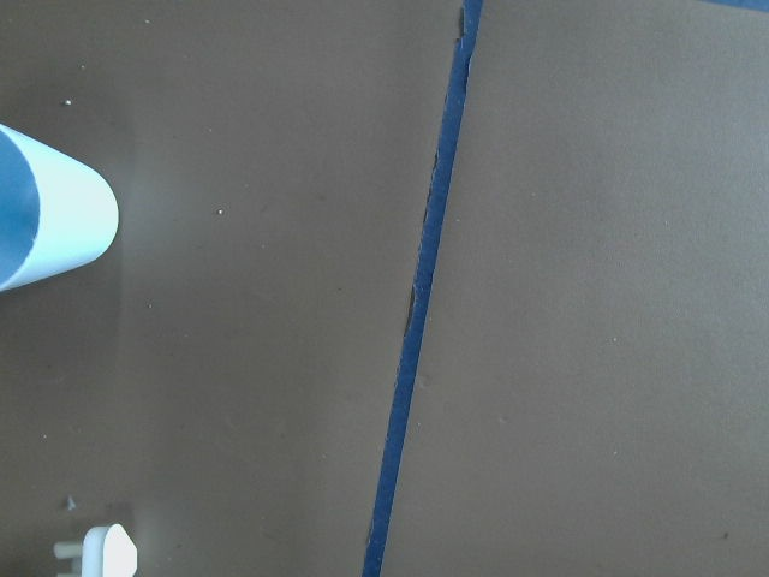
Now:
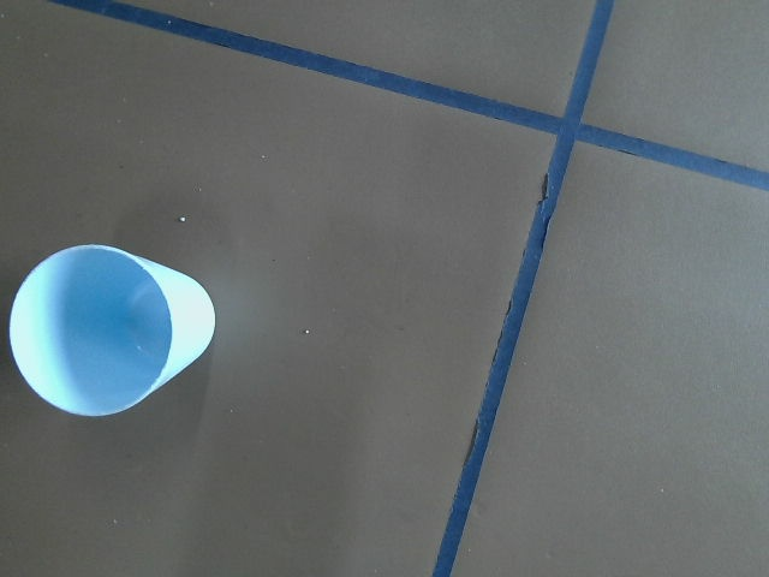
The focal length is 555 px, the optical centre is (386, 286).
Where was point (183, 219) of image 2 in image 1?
[69, 102]
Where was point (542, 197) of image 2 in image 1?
[460, 34]
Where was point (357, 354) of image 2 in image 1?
[277, 230]
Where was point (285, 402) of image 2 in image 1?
[206, 290]
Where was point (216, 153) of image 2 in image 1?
[95, 23]
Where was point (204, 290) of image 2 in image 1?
[102, 177]
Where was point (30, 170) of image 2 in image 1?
out of view
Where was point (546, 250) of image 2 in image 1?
[469, 94]
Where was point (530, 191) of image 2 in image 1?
[446, 29]
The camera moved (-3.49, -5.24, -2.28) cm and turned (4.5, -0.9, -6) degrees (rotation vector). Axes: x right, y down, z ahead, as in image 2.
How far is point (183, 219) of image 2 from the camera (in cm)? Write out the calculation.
In image 1: (69, 102)
Lens distortion: small
Corrected for the turn = (69, 102) rotated by (-4.5, 0.9, 6) degrees = (106, 120)
Shift in y = 120 - 219 = -99 px
Pixels from centre = 120 - 286 = -166 px
Depth = (focal length * move down - pixels from centre * move ahead) / shift = (555 * (-5.24) - (-166) * (-2.28)) / (-99) = (-2908.2 - 378.48) / (-99) = -3286.68 / (-99) = 33.2 cm
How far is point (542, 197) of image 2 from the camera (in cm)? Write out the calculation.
In image 1: (460, 34)
Lens distortion: small
Corrected for the turn = (460, 34) rotated by (-4.5, 0.9, 6) degrees = (489, 93)
Shift in y = 93 - 197 = -104 px
Pixels from centre = 93 - 286 = -193 px
Depth = (focal length * move down - pixels from centre * move ahead) / shift = (555 * (-5.24) - (-193) * (-2.28)) / (-104) = (-2908.2 - 440.04) / (-104) = -3348.24 / (-104) = 32.2 cm
